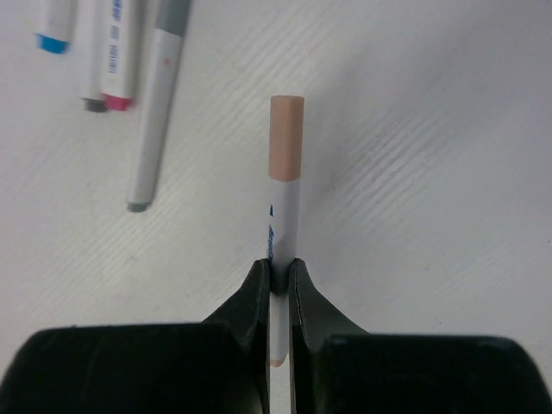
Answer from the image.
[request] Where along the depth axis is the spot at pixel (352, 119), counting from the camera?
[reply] 16.7 centimeters
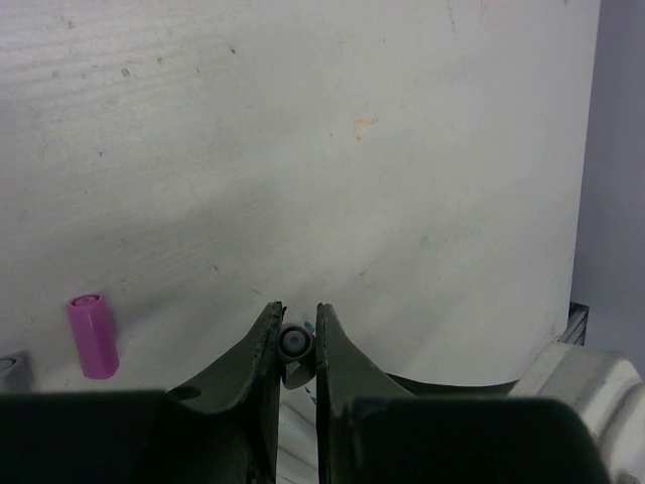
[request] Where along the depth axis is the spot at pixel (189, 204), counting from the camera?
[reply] 16.3 centimeters
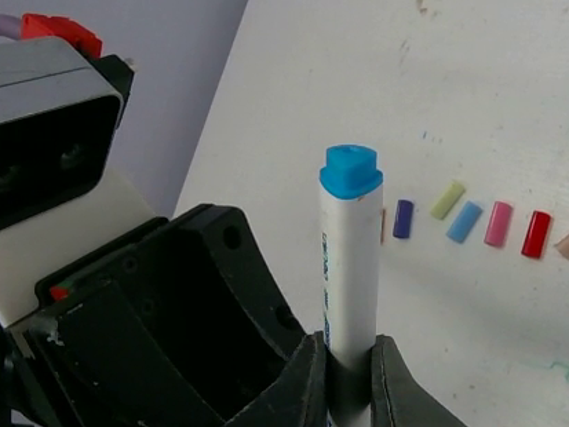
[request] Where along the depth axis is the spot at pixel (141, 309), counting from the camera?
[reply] 17.2 centimeters
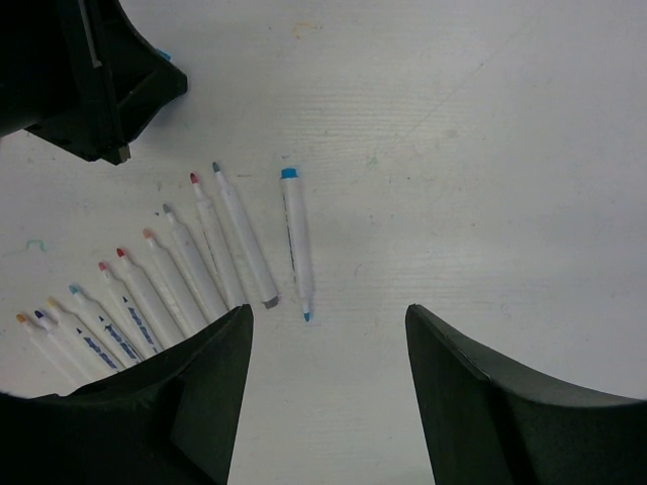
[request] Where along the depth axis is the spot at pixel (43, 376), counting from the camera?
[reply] 31.5 centimeters
